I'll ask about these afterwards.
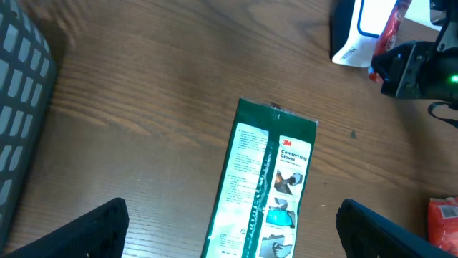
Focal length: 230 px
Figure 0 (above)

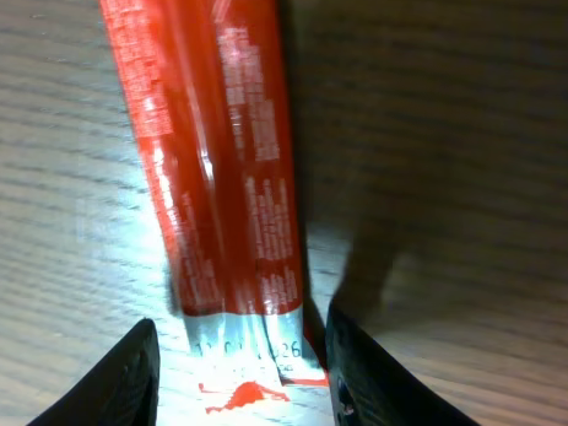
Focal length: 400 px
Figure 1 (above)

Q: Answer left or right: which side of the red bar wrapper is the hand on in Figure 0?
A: left
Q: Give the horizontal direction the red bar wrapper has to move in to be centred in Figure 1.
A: right
